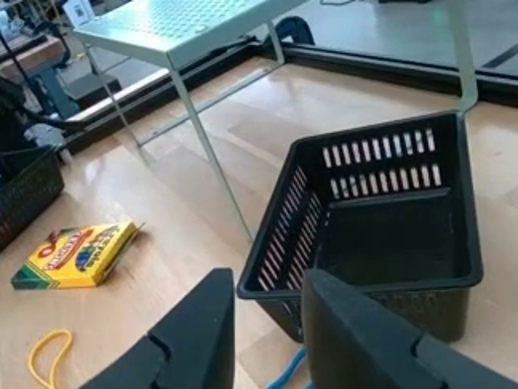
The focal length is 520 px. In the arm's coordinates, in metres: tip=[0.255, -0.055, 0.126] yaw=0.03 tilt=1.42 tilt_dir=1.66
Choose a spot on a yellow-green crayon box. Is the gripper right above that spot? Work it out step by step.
Yellow-green crayon box: pixel (72, 261)
Going straight down, the gripper lands: below the picture
Gap right in the picture ≈ -0.201 m
Gap up in the picture ≈ 0.274 m
Picture right, in the arm's axes = (cos(yaw), sin(yaw)) = (cos(0.03), sin(0.03)) = (1.000, 0.030)
Picture up, in the arm's axes = (-sin(yaw), cos(yaw)) = (-0.030, 1.000)
Move = gap right × picture right + gap up × picture up = -0.201 × (1.000, 0.030) + 0.274 × (-0.030, 1.000) = (-0.209, 0.268) m
New position = tip + move = (0.255, -0.055) + (-0.209, 0.268) = (0.046, 0.213) m
Length of the move = √((-0.209)² + 0.268²) = 0.340 m
Lined up (within 0.02 m)? 0.340 ≥ 0.02, so no
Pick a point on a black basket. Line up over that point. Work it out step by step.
Black basket: pixel (371, 212)
Going straight down, the gripper lands: below the picture
Gap right in the picture ≈ 0.043 m
Gap up in the picture ≈ 0.222 m
Picture right, in the arm's axes = (cos(yaw), sin(yaw)) = (cos(0.03), sin(0.03)) = (1.000, 0.030)
Picture up, in the arm's axes = (-sin(yaw), cos(yaw)) = (-0.030, 1.000)
Move = gap right × picture right + gap up × picture up = 0.043 × (1.000, 0.030) + 0.222 × (-0.030, 1.000) = (0.036, 0.223) m
New position = tip + move = (0.255, -0.055) + (0.036, 0.223) = (0.291, 0.168) m
Length of the move = √(0.036² + 0.223²) = 0.226 m
Lined up to begin with (within 0.02 m)? 0.226 ≥ 0.02, so no
